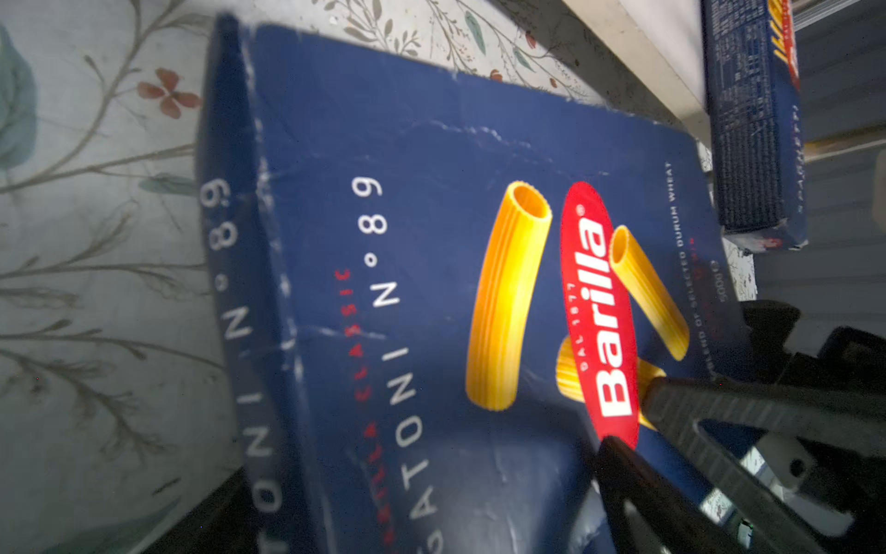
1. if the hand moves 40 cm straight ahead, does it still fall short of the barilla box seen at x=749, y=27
No
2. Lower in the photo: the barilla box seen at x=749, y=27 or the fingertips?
The fingertips
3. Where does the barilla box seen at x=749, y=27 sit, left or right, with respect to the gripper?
Right
